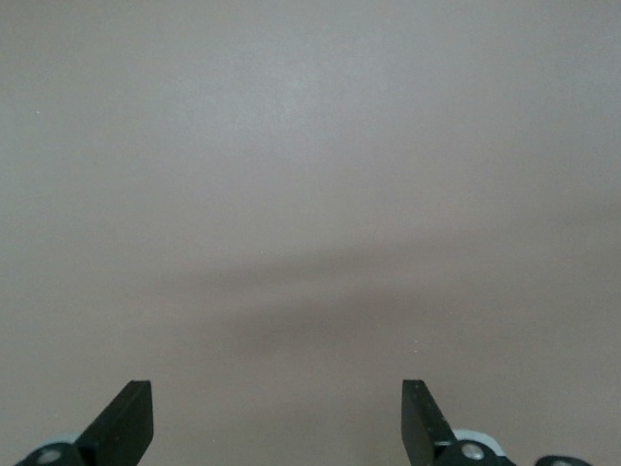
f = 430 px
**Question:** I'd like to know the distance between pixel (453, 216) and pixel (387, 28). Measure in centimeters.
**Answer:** Approx. 26.6 centimetres

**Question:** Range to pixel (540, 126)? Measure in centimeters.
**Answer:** Approx. 57.5 centimetres

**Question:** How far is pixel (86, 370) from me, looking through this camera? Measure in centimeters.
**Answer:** Approx. 62.2 centimetres

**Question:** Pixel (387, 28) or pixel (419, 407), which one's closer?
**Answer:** Pixel (419, 407)

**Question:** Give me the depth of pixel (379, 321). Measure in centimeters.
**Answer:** Approx. 62.0 centimetres

